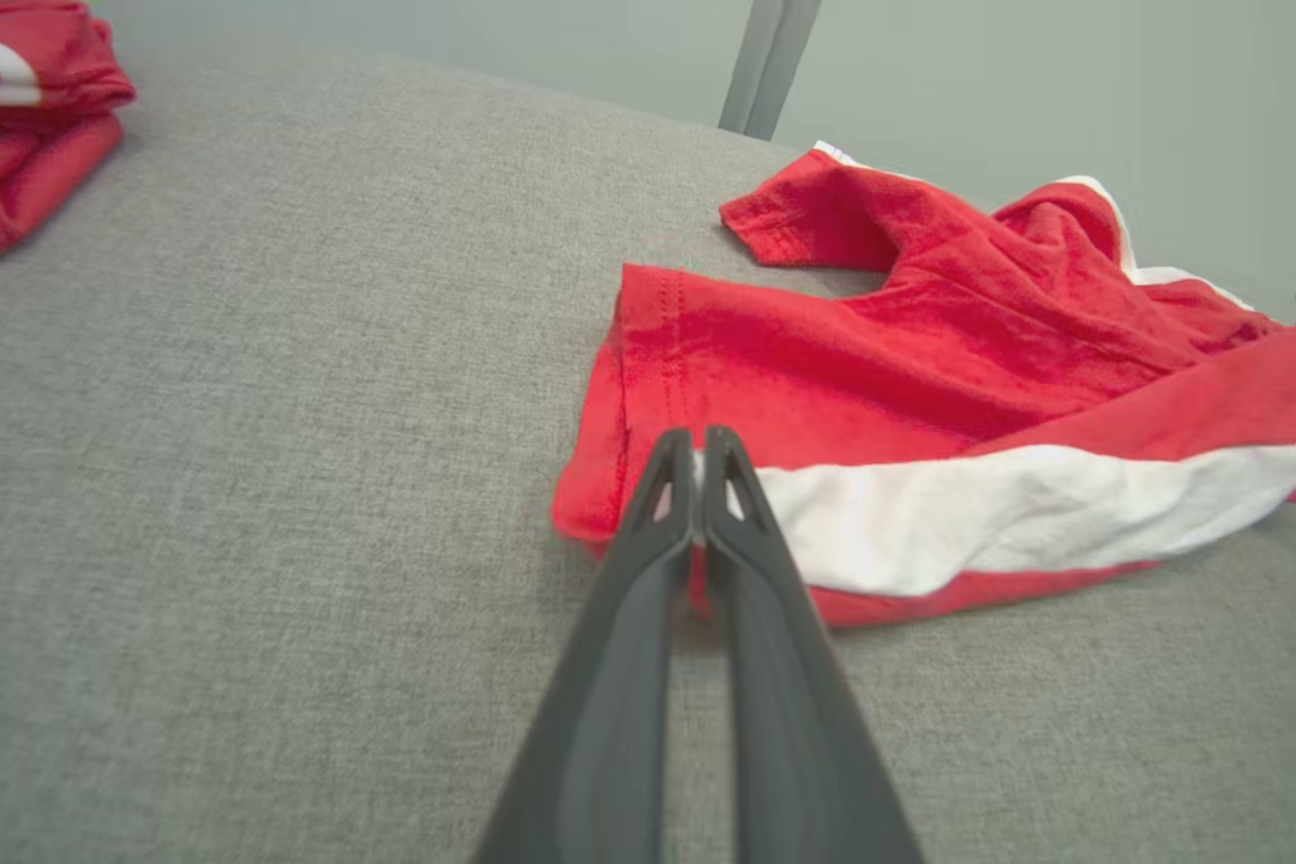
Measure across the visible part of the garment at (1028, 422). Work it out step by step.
Actual span ≈ 21.8 cm
Edge pixels: (620, 291), (1279, 504)
Span in pixels = √((1279 - 620)² + (504 - 291)²) = 693 px
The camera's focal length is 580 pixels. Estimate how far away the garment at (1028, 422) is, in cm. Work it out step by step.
Depth = focal length · actual span / span in pixels = 580 · 21.8 / 693 = 18.2 cm
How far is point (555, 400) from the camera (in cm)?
16.9
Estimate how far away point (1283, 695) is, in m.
0.169
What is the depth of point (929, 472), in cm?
14.7
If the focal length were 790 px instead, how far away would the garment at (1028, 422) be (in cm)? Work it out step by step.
Depth = focal length · actual span / span in pixels = 790 · 21.8 / 693 = 24.9 cm
